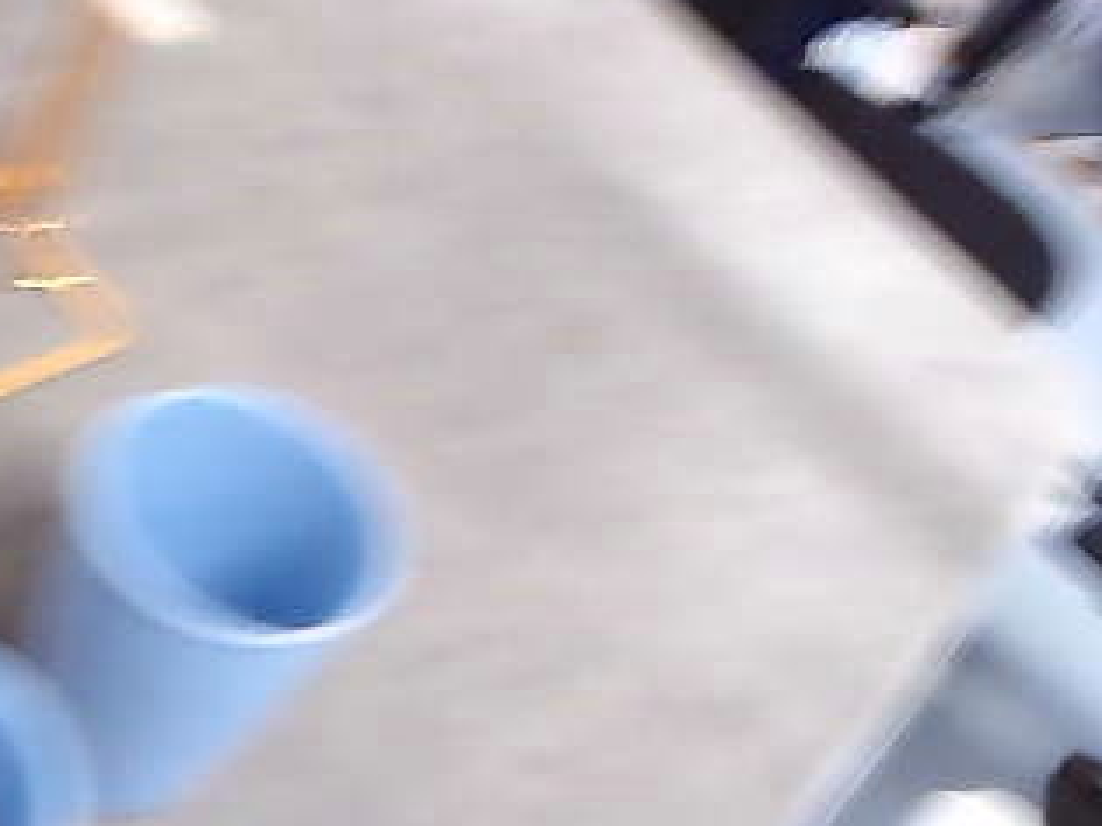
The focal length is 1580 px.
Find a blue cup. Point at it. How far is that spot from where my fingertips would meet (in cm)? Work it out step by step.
Where the fingertips would meet: at (514, 816), depth ≈ 13.3 cm
Blue cup: at (229, 547), depth ≈ 46.7 cm
Ahead = object depth - fingertip depth = 46.7 - 13.3 = 33.4 cm
Right of the fingertips ≈ -8.4 cm
Down from the fingertips ≈ -1.2 cm
Total distance = √(ahead² + right² + down²) = √(33.4² + (-8.4)² + (-1.2)²) = 34.5 cm
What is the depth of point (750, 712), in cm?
60.4
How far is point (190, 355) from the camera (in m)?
0.590
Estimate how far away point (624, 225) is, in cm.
80.1
